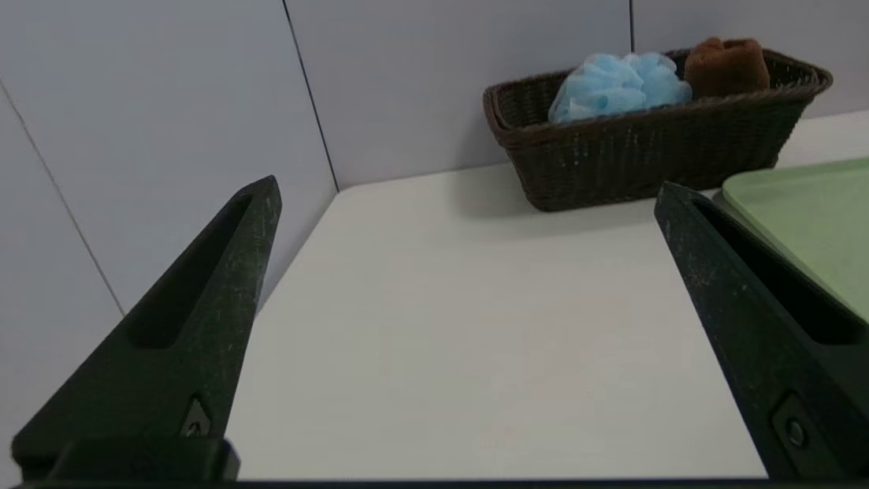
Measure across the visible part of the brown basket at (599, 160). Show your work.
Physical size ≈ 25.9 cm
Opposite edges: (504, 148), (807, 104)
Apparent size = √((807 − 504)² + (148 − 104)²) = 306 px
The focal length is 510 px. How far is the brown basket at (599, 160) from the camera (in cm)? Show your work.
Depth = focal length × physical size / apparent size = 510 × 25.9 / 306 = 43.2 cm
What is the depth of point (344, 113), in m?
0.670
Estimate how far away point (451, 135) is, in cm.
66.8
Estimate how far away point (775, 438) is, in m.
0.081
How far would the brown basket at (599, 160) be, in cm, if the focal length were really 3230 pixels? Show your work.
Depth = focal length × physical size / apparent size = 3230 × 25.9 / 306 = 273.4 cm
